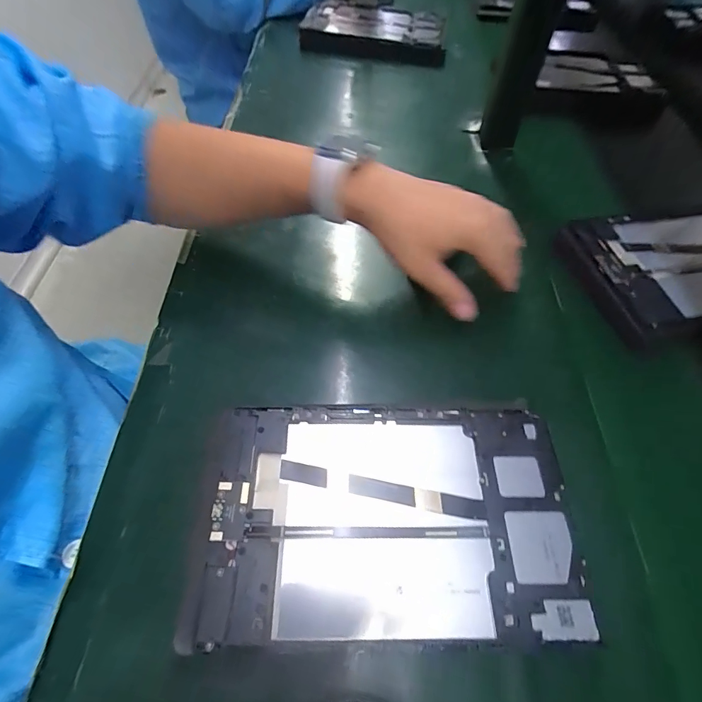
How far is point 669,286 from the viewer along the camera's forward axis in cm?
40.1

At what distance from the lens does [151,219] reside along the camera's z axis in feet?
1.260

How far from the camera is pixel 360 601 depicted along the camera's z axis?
243 millimetres

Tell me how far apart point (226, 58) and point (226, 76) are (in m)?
0.039

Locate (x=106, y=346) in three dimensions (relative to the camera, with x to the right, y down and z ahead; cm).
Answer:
(-30.2, -0.6, 49.2)

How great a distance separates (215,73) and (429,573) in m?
1.073

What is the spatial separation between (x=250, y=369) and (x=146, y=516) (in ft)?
0.463

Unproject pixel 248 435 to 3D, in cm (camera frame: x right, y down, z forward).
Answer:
(-7.5, 6.2, 29.3)

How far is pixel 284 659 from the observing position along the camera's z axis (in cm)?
24.3

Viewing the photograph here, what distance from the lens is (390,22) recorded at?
0.719 metres

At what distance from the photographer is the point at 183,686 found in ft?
0.776

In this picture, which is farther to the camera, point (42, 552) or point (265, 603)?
point (42, 552)

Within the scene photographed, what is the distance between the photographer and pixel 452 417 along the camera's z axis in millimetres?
307

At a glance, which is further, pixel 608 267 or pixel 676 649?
pixel 608 267

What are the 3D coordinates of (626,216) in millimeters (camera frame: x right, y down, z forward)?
(315, -154, 455)

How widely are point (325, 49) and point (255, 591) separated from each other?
0.776m

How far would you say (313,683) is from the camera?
0.238 meters

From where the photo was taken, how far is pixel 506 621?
237 mm

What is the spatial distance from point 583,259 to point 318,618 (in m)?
0.403

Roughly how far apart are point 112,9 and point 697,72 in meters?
1.123

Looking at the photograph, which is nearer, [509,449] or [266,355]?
[509,449]

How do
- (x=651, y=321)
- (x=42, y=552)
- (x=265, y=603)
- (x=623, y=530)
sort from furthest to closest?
(x=651, y=321)
(x=623, y=530)
(x=42, y=552)
(x=265, y=603)

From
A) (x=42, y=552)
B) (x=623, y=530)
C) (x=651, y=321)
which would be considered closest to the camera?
(x=42, y=552)
